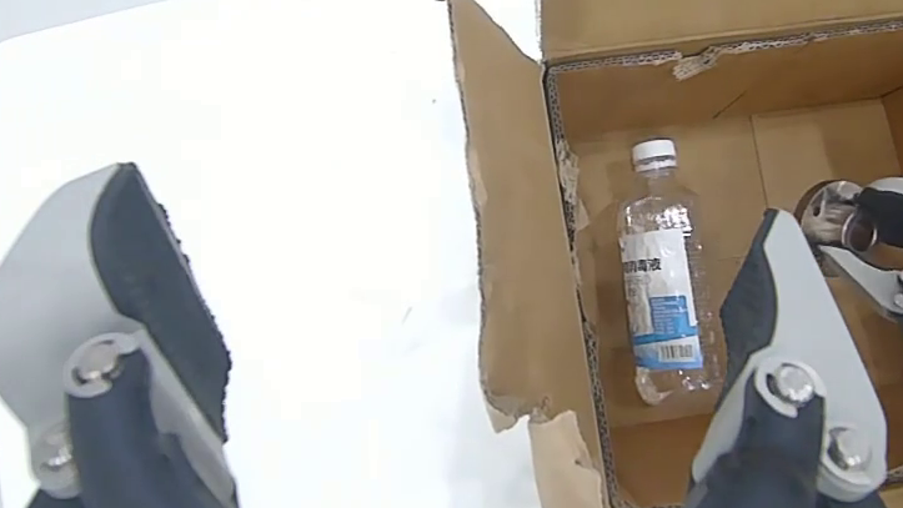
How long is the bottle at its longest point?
177 millimeters.
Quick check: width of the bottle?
53 millimeters.
